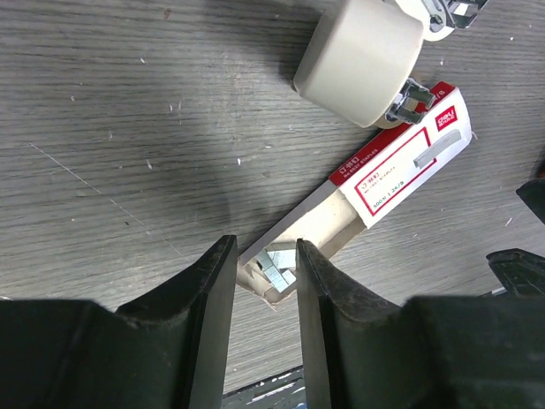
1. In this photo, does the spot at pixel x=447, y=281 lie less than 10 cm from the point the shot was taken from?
No
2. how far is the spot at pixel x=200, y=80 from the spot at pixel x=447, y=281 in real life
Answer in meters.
~0.267 m
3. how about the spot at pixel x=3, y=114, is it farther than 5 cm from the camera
Yes
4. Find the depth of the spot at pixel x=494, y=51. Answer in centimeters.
The depth is 17.0 cm.
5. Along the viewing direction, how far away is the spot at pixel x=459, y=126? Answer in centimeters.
Depth: 16.4 cm.
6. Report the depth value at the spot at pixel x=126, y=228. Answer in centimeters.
Close to 13.3 cm.
